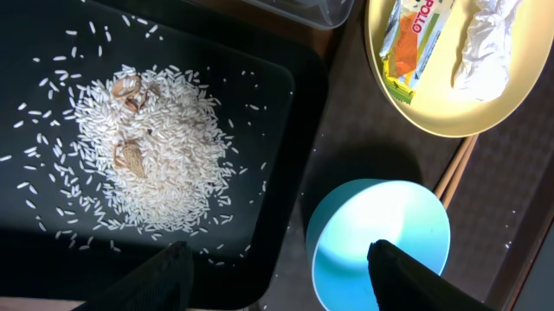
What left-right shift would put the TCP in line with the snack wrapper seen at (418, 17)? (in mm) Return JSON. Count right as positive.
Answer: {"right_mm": 111}
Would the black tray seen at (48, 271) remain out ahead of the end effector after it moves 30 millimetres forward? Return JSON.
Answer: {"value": true}
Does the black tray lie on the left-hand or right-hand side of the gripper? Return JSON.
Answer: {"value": "left"}
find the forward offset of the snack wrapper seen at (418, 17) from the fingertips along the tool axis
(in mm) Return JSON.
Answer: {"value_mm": 176}
